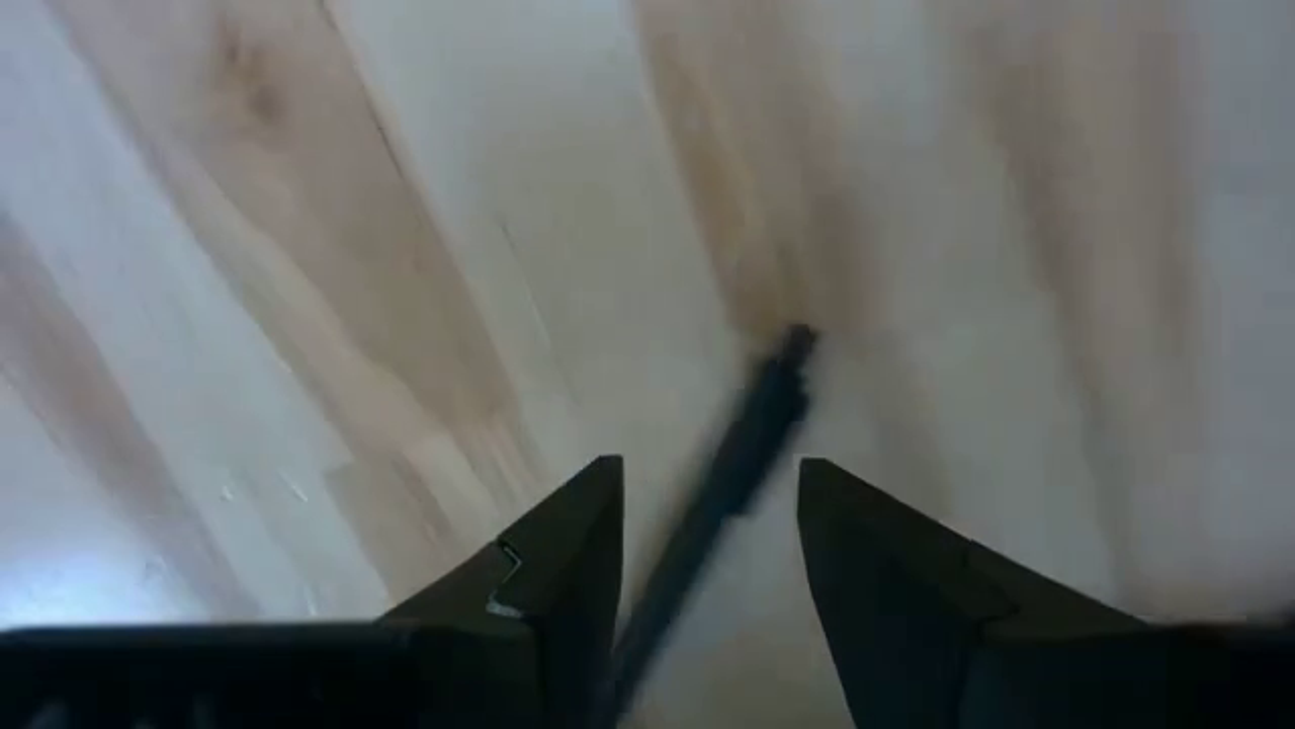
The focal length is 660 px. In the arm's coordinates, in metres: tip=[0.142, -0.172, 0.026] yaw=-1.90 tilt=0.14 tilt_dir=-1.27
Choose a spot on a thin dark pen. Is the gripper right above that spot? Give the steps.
Thin dark pen: at (733, 470)
Going straight down, the gripper lands at: (684, 422)
Error right in the image: about 0.011 m
Error up in the image: about -0.012 m
Image right, in the arm's axes = (cos(yaw), sin(yaw)) = (cos(-1.90), sin(-1.90)) = (-0.323, -0.946)
Image up, in the arm's axes = (-sin(yaw), cos(yaw)) = (0.946, -0.323)
Move = error right * image right + error up * image up = 0.011 * (-0.323, -0.946) + (-0.012) * (0.946, -0.323) = (-0.015, -0.007) m
New position = tip + move = (0.142, -0.172) + (-0.015, -0.007) = (0.127, -0.179) m
Length of the move = sqrt((-0.015)^2 + (-0.007)^2) = 0.017 m
Lined up (within 0.02 m)? 0.017 < 0.02, so yes
